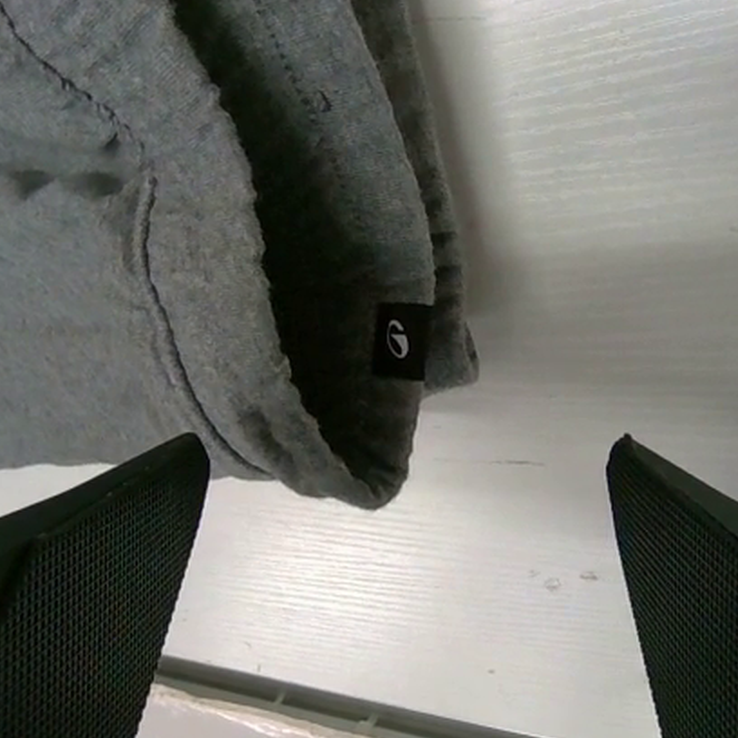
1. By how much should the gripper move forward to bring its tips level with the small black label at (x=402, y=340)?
29 mm
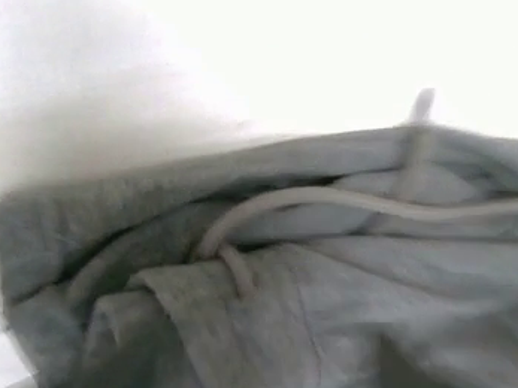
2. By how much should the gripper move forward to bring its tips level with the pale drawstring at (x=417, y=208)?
85 mm
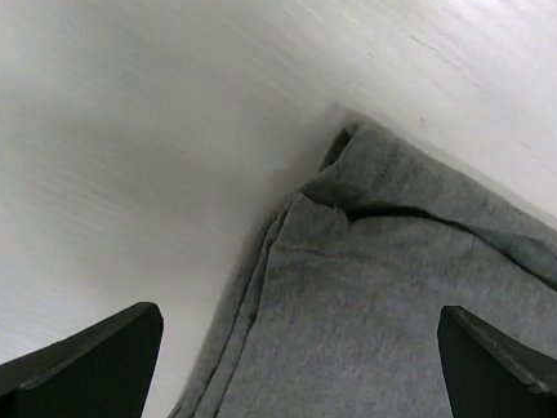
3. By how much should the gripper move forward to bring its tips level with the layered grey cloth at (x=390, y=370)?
28 mm
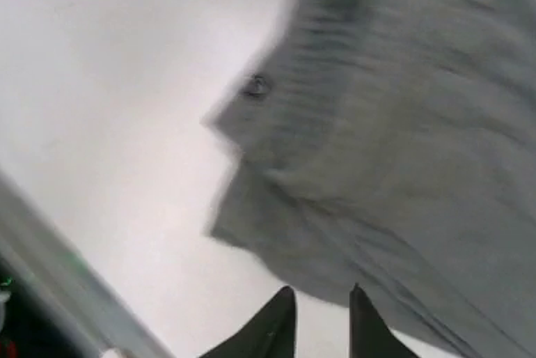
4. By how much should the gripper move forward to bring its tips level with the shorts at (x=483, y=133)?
172 mm
